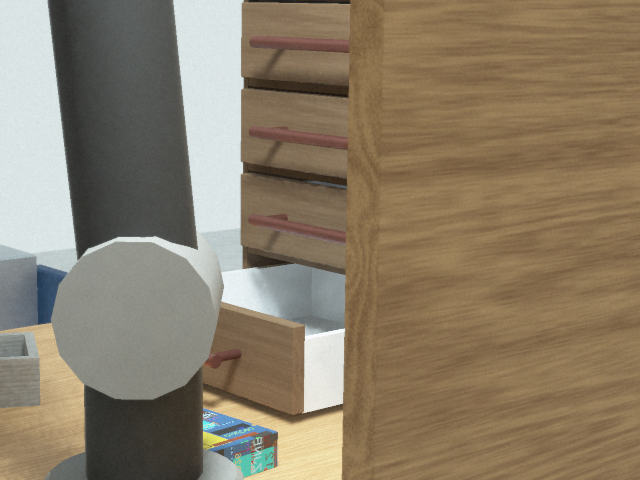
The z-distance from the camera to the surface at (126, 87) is 765 mm.
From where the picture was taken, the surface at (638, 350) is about 681 mm away.
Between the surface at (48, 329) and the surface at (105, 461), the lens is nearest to the surface at (105, 461).
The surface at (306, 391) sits 1059 mm from the camera.
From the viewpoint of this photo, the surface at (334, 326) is 1331 mm away.
